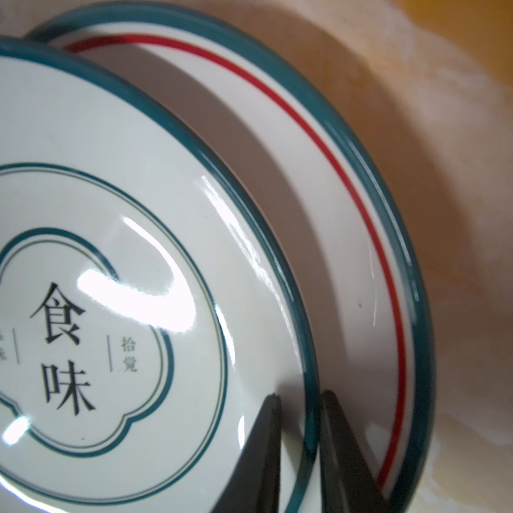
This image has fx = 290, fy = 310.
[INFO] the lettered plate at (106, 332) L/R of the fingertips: left
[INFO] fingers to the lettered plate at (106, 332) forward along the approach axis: 22 mm
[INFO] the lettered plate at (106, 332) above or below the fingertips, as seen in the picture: above
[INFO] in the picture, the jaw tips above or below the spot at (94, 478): above
